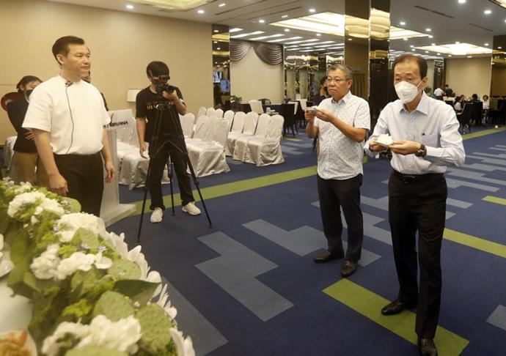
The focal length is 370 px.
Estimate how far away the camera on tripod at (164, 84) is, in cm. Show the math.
Edge pixels: (154, 88), (175, 88)
Real size: about 19.9 cm
Size in pixels = 175 - 154 = 21 px
Depth = focal length * real size / size in pixels = 370 * 19.9 / 21 = 350.6 cm
